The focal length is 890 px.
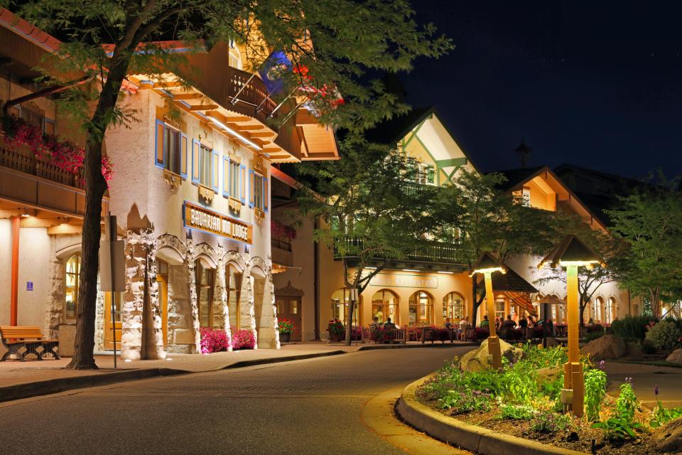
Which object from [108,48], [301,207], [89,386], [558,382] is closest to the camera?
[558,382]

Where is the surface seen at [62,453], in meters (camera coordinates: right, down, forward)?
(-2.60, 2.12, 8.34)

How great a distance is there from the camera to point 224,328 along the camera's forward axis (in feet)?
96.8

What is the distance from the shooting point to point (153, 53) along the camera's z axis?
65.4ft

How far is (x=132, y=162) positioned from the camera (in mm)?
24562

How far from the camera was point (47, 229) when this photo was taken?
24.9m

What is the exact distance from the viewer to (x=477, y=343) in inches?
1656

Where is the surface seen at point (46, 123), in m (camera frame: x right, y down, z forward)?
(-7.77, -2.75, 23.50)

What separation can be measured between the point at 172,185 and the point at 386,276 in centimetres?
2374

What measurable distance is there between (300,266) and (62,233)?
20.1m

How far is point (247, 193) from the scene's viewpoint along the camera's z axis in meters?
32.7

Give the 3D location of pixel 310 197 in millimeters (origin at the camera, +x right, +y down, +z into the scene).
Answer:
(-1407, -1375, 40562)

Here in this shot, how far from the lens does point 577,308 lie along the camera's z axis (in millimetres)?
9508

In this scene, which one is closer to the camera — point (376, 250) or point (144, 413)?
point (144, 413)

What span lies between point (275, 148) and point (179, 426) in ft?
78.1

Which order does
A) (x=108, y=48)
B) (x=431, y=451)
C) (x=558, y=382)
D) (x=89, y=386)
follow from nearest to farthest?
1. (x=431, y=451)
2. (x=558, y=382)
3. (x=89, y=386)
4. (x=108, y=48)

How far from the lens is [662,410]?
8102 mm

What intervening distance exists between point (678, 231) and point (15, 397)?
39.4m

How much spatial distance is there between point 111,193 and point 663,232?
30.4 m

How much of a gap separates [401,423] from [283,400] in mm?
3044

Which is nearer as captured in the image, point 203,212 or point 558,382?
point 558,382

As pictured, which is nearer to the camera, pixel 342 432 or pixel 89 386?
pixel 342 432

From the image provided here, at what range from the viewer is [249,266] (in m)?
32.6
